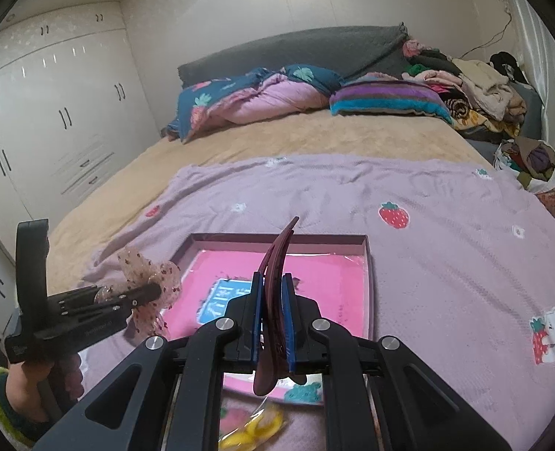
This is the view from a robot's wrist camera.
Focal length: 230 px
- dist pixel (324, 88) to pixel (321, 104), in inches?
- Approximately 4 in
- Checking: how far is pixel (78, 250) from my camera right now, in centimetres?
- Approximately 54 cm
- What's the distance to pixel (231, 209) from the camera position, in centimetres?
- Approximately 48 cm
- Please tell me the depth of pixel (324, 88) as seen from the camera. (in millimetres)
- Approximately 1037 mm
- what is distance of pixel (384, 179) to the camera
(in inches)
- Approximately 18 in
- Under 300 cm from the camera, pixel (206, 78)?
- Yes
